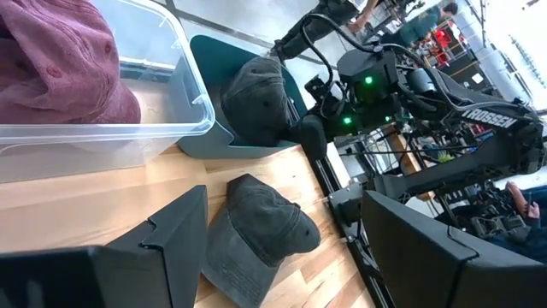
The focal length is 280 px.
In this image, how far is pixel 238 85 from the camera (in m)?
0.515

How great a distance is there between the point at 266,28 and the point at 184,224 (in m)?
3.378

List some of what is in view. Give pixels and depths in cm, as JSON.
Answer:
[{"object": "teal bin", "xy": [210, 62], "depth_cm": 50.8}, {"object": "cap", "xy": [257, 239], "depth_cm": 43.8}]

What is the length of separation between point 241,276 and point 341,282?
32.9 centimetres

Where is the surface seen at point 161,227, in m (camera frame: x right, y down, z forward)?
(-0.030, 0.018, 0.072)

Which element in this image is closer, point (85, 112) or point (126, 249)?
point (126, 249)

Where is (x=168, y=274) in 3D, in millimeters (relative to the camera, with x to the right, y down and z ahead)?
(-24, 26, 62)

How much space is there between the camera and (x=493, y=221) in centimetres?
138.1

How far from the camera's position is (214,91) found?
21.16 inches

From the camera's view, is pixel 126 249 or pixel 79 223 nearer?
pixel 126 249

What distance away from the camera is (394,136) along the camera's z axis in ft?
6.200

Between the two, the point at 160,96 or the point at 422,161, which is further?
the point at 422,161

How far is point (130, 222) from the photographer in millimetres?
374

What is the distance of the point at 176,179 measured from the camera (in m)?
0.454

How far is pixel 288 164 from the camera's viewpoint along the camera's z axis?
700mm

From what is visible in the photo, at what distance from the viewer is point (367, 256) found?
2.368 ft

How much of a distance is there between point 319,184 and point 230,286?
1.407 feet

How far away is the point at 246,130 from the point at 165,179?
0.552 feet
